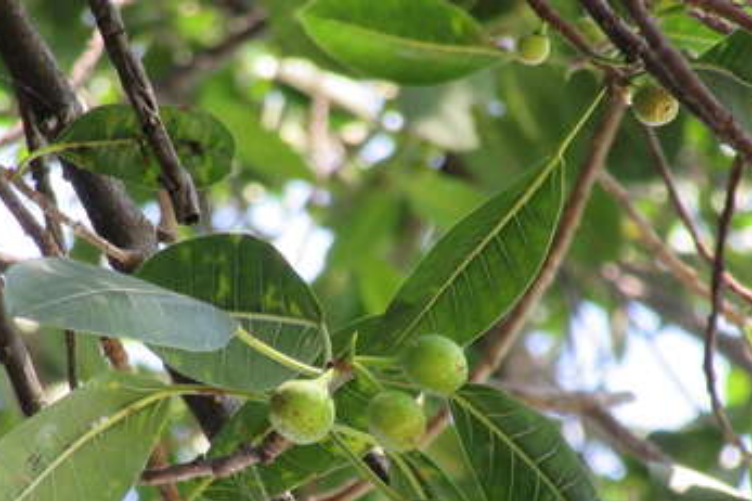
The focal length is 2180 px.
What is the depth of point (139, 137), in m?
0.52
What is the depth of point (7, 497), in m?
0.43
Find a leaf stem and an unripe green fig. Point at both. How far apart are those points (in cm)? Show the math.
Leaf stem: at (276, 354), depth ≈ 44.4 cm
Unripe green fig: at (302, 410), depth ≈ 42.3 cm
Gap across the image ≈ 1.3 cm
Depth gap = 44.4 - 42.3 = 2.1 cm
Total distance = sqrt(gap across the image^2 + depth gap^2) = sqrt(1.3^2 + 2.1^2) = 2.5 cm
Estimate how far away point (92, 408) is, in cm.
44.5
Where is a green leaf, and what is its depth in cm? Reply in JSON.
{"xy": [547, 497], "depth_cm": 47.5}
